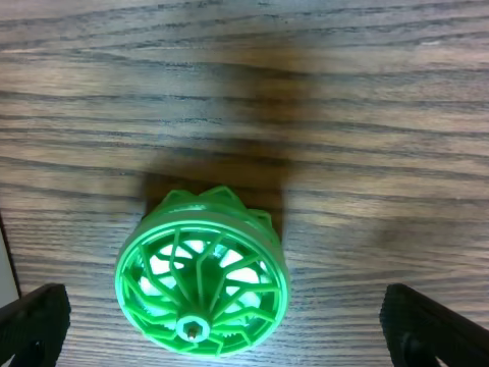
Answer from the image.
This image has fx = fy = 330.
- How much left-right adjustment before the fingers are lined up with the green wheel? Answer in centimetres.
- left by 0.5 cm
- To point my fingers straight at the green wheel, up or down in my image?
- up
